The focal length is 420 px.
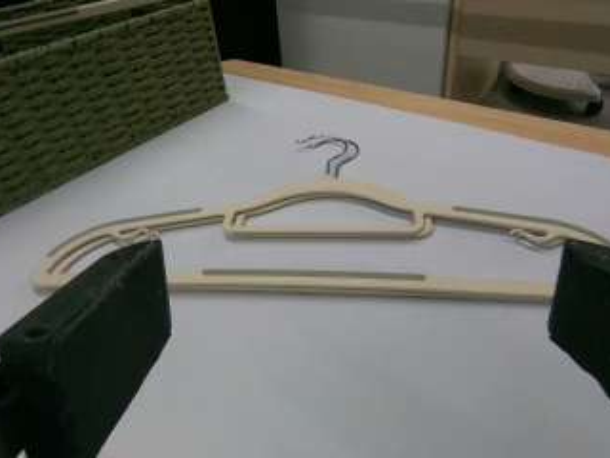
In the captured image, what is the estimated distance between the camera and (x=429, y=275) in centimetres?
26.5

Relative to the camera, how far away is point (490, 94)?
1.801 metres

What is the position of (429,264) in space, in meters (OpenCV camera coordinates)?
(0.085, 0.024, 0.279)

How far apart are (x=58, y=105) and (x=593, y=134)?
1.749 ft

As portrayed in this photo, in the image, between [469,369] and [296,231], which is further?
[296,231]

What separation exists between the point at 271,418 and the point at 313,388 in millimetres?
26

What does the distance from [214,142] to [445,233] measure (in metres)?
0.271

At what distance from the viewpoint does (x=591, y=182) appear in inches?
12.86

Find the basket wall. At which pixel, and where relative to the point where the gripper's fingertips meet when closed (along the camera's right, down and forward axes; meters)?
[61,94], offset (-0.238, -0.131, 0.278)

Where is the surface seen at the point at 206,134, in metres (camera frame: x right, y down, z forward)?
(-0.110, -0.106, 0.469)

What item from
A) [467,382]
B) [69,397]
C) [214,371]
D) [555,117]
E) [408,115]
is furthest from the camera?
[555,117]

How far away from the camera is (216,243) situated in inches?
12.66

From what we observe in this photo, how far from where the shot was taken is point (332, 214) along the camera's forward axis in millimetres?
333

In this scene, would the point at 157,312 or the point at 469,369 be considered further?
the point at 469,369

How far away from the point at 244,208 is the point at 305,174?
74mm

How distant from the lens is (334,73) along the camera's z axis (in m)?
1.665

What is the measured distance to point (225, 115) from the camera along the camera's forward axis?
0.503m

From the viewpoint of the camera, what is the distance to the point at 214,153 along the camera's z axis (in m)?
0.433
